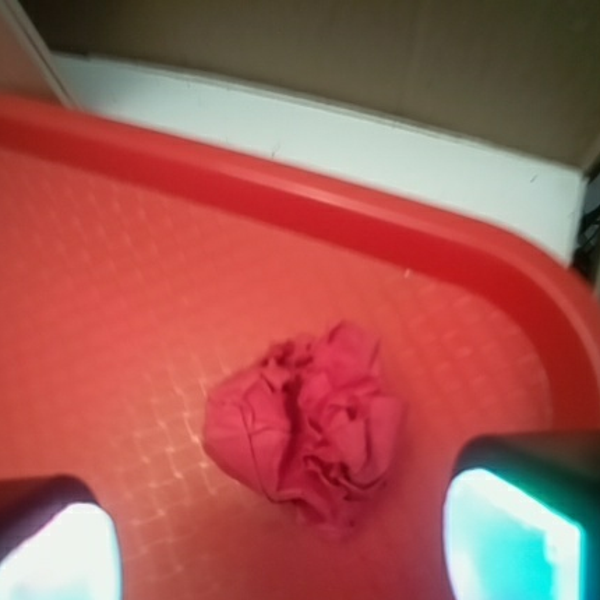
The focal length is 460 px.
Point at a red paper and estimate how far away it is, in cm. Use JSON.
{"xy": [309, 426], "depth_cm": 10.6}
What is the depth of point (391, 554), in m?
0.131
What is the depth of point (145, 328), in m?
0.157
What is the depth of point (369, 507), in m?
0.135
